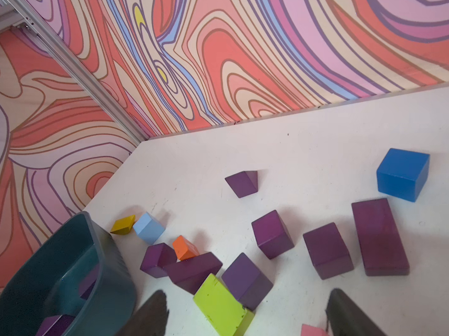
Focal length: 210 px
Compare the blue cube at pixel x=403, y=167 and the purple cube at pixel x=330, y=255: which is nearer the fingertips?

the purple cube

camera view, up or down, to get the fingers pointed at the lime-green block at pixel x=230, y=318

down

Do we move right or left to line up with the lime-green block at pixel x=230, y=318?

left

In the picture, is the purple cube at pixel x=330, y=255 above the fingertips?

yes

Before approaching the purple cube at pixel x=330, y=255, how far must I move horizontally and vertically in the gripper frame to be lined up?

66 mm to the right, 38 mm down

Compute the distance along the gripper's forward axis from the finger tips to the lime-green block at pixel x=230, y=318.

57 mm

